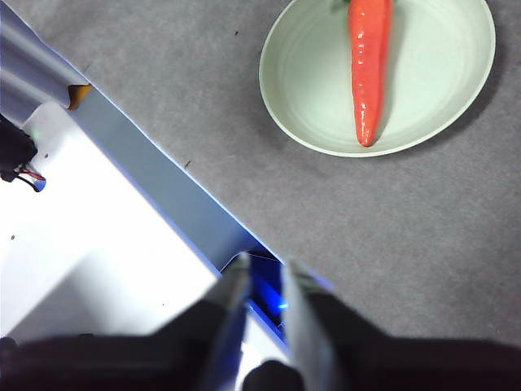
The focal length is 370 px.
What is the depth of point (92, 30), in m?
0.49
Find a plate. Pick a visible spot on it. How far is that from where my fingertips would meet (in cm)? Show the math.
Where the fingertips would meet: pixel (266, 265), depth ≈ 13.4 cm
Plate: pixel (310, 97), depth ≈ 35.4 cm
Ahead = object depth - fingertip depth = 35.4 - 13.4 = 22.0 cm
Right of the fingertips ≈ 4.2 cm
Down from the fingertips ≈ -12.0 cm
Total distance = √(ahead² + right² + down²) = √(22.0² + 4.2² + (-12.0)²) = 25.4 cm
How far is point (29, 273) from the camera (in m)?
0.42
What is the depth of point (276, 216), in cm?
33.5
